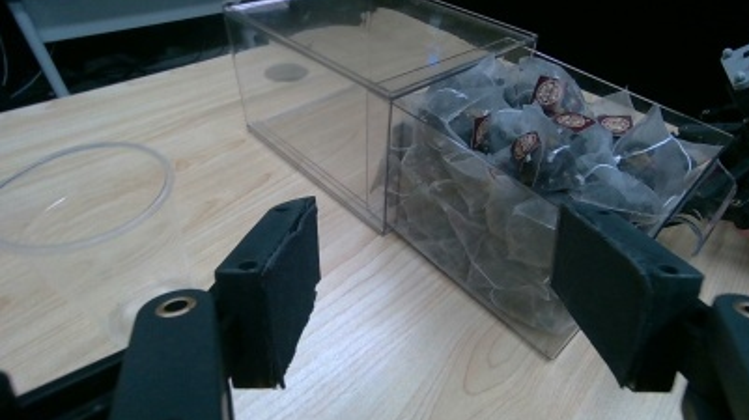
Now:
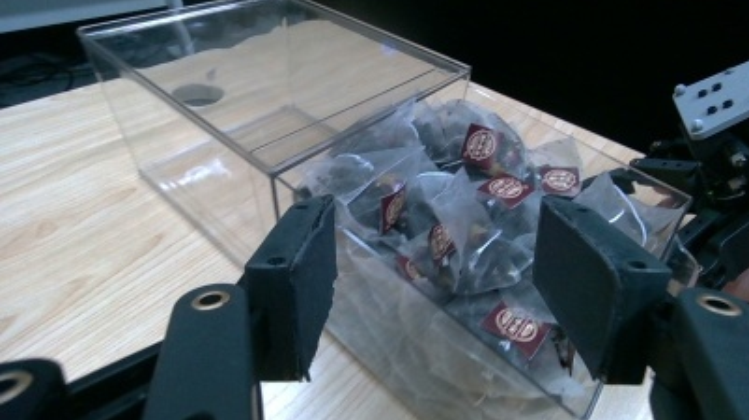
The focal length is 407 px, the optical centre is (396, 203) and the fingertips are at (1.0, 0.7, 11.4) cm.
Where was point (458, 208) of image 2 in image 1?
[536, 127]
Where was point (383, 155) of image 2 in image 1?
[473, 91]
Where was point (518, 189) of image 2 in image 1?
[581, 121]
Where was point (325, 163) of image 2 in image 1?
[427, 96]
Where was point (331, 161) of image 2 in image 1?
[432, 94]
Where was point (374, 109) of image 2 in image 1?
[458, 63]
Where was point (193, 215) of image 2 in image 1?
[294, 160]
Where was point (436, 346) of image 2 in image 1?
[517, 228]
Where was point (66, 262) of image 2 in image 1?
[200, 188]
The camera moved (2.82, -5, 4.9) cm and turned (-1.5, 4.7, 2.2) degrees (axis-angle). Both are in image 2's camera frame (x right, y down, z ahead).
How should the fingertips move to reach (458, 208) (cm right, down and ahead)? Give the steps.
Match in image 1: (536, 127)
Lens distortion: small
Corrected for the turn = (536, 127) rotated by (1.5, -4.7, -2.2) degrees = (497, 113)
Parallax in y = 113 - 208 = -95 px
Pixels from centre = 113 - 203 = -90 px
Depth = (focal length * move down - pixels from centre * move ahead) / parallax = (407 * (-5) - (-90) * 4.9) / (-95) = (-2035 - (-441)) / (-95) = -1594 / (-95) = 16.8 cm
Right of the camera = (x - centre x) * depth / focal length = (458 - 396) * 16.8 / 407 = 2.6 cm
Down from the camera = (y - centre y) * depth / focal length = (208 - 203) * 16.8 / 407 = 0.2 cm
From the fingertips = (right, down, depth) - fingertips = (2.6, 0.2, 16.8) - (1.0, 0.7, 11.4) = (1.6, -0.5, 5.4) cm
If I closed now, would that point be between the fingertips? no
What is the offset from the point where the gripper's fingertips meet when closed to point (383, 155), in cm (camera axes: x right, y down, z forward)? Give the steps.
Match in image 1: (473, 91)
Lens distortion: small
Corrected for the turn = (473, 91) rotated by (1.5, -4.7, -2.2) degrees = (435, 79)
Parallax in y = 79 - 155 = -76 px
Pixels from centre = 79 - 203 = -124 px
Depth = (focal length * move down - pixels from centre * move ahead) / parallax = (407 * (-5) - (-124) * 4.9) / (-76) = (-2035 - (-607.6)) / (-76) = -1427.4 / (-76) = 18.8 cm
Right of the camera = (x - centre x) * depth / focal length = (383 - 396) * 18.8 / 407 = -0.6 cm
Down from the camera = (y - centre y) * depth / focal length = (155 - 203) * 18.8 / 407 = -2.2 cm
From the fingertips = (right, down, depth) - fingertips = (-0.6, -2.2, 18.8) - (1.0, 0.7, 11.4) = (-1.6, -2.9, 7.4) cm
If I closed now, would that point be between the fingertips? no
